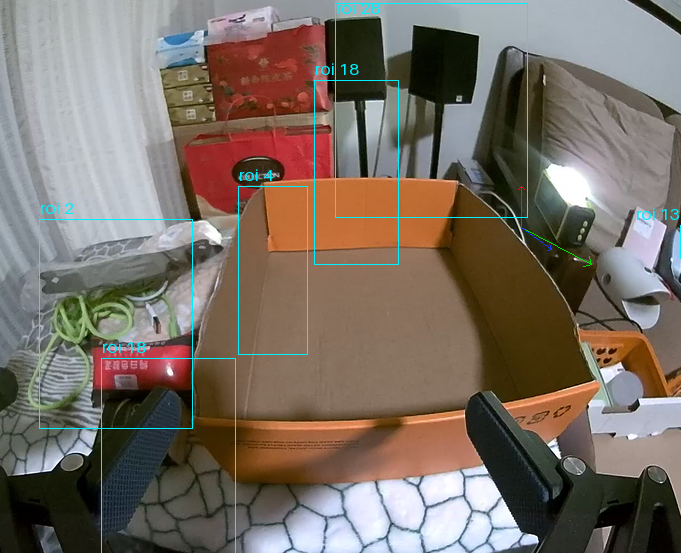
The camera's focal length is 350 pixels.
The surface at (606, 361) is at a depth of 408 mm.
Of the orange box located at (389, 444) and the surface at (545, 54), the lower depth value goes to the orange box located at (389, 444).
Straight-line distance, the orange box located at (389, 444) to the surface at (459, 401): 121 mm.
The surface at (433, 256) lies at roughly 422 mm from the camera.
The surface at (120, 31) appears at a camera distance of 408 mm.
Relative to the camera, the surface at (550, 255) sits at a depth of 502 mm.
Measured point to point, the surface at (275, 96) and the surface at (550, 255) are 648 mm apart.
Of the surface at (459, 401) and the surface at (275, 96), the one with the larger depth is the surface at (275, 96).
